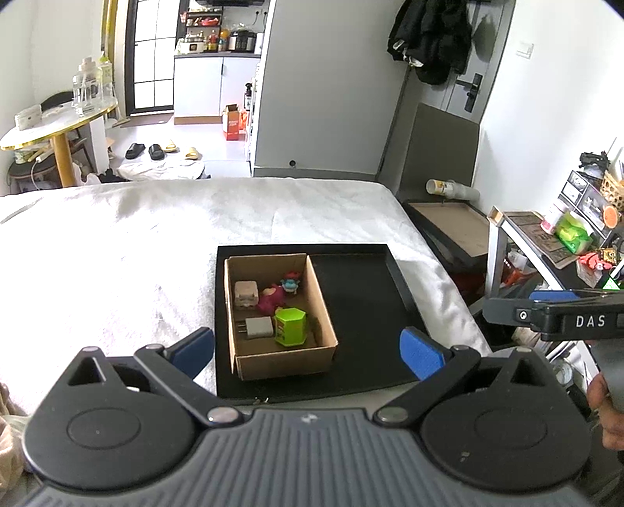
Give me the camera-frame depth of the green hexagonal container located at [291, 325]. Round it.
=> 46 centimetres
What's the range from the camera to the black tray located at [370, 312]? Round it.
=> 59 centimetres
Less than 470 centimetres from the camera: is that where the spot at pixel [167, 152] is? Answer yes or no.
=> yes
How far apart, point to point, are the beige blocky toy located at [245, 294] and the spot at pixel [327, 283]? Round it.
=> 19 centimetres
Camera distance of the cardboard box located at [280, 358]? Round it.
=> 39 centimetres
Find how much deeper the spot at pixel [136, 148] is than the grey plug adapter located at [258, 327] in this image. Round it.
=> 141 centimetres
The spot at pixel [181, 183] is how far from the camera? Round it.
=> 86 centimetres
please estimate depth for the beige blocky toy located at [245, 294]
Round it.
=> 50 centimetres
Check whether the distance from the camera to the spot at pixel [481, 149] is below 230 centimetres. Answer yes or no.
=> yes
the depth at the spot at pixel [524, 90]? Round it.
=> 75 centimetres
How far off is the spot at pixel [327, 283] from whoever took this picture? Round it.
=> 62 centimetres
